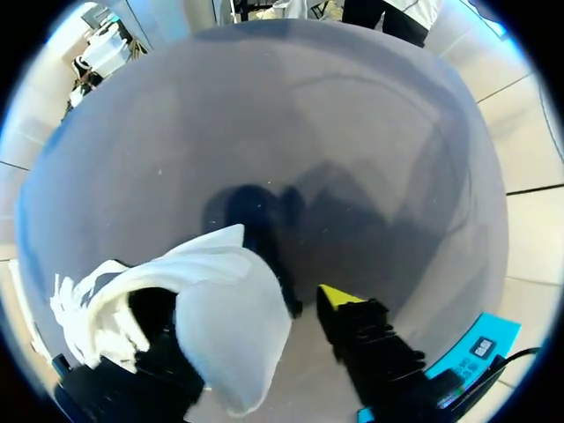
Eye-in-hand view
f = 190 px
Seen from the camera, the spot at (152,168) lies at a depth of 147 millimeters.
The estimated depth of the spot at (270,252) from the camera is 153 millimeters.
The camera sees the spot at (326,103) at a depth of 165 millimeters.
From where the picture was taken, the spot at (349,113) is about 166 millimeters away.
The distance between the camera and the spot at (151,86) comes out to 149 millimeters.
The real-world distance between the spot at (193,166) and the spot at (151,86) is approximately 146 millimeters.
